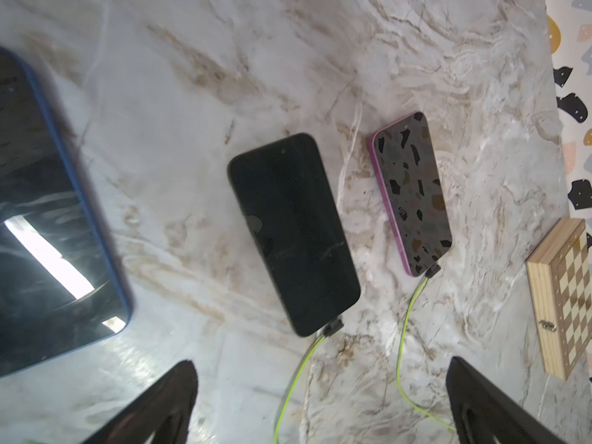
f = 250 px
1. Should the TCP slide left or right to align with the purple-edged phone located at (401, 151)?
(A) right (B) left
A
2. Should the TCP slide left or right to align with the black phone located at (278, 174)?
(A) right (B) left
B
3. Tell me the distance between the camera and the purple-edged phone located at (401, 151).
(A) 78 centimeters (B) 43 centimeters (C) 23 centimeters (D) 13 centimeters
C
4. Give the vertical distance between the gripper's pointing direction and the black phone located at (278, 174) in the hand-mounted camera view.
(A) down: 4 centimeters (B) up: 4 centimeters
B
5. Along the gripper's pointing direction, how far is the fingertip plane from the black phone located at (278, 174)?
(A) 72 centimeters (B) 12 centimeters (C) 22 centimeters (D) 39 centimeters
B
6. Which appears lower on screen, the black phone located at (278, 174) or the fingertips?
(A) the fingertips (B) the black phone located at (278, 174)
A
